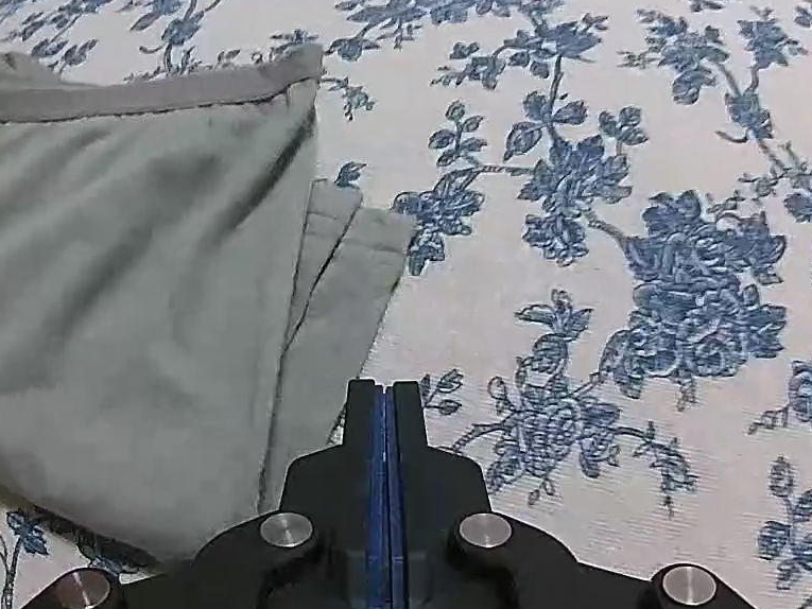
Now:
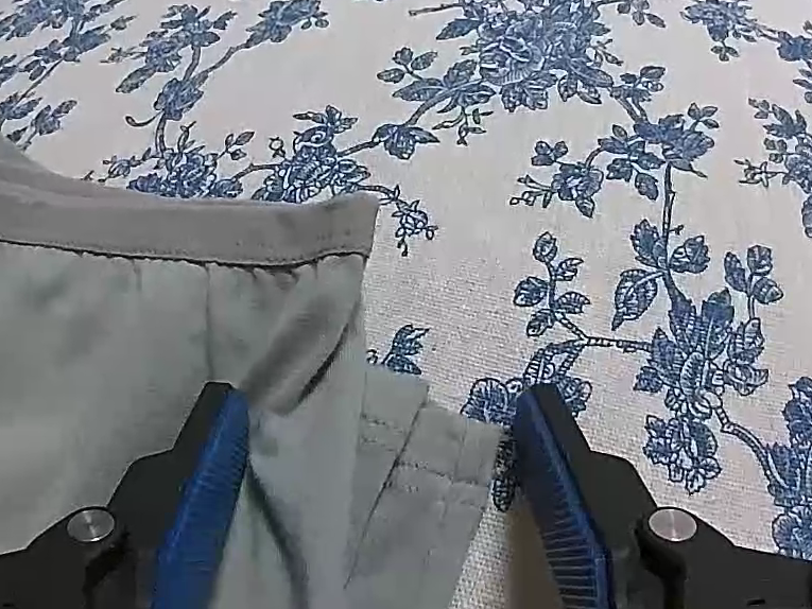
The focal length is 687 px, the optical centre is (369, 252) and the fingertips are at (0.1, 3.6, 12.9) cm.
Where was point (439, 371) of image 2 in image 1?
[372, 189]
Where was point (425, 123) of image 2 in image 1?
[370, 36]
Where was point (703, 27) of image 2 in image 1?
out of view
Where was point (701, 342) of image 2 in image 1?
[575, 168]
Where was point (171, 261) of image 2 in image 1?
[176, 110]
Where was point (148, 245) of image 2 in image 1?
[160, 103]
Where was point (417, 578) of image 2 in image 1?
[351, 318]
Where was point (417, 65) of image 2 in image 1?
out of view
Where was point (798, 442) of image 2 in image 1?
[656, 236]
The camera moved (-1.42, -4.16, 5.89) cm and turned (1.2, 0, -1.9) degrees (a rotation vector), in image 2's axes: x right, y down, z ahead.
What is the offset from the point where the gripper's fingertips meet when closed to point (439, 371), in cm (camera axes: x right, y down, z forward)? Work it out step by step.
In image 1: (372, 189)
Lens distortion: small
Corrected for the turn = (372, 189) rotated by (-1.2, 0, 1.9) degrees = (374, 204)
Shift in y = 204 - 371 = -167 px
Pixels from centre = 204 - 252 = -48 px
Depth = (focal length * move down - pixels from centre * move ahead) / shift = (687 * (-4.16) - (-48) * 5.89) / (-167) = (-2857.92 - (-282.72)) / (-167) = -2575.2 / (-167) = 15.4 cm
Right of the camera = (x - centre x) * depth / focal length = (439 - 369) * 15.4 / 687 = 1.6 cm
Down from the camera = (y - centre y) * depth / focal length = (371 - 252) * 15.4 / 687 = 2.7 cm
Offset = (right, down, depth) - fingertips = (1.6, 2.7, 15.4) - (0.1, 3.6, 12.9) = (1.5, -0.9, 2.5) cm
If I closed now, would that point be between the fingertips? no
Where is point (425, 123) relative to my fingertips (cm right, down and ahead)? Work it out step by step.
In image 1: (370, 36)
Lens distortion: too large to triangulate
Depth by eye ~ 20.9 cm
Right of the camera = (x - centre x) * depth / focal length = (425 - 369) * 20.9 / 687 = 1.7 cm
Down from the camera = (y - centre y) * depth / focal length = (123 - 252) * 20.9 / 687 = -3.9 cm
Offset = (right, down, depth) - fingertips = (1.7, -3.9, 20.9) - (0.1, 3.6, 12.9) = (1.6, -7.5, 8.0) cm
If I closed now, would that point be between the fingertips? no
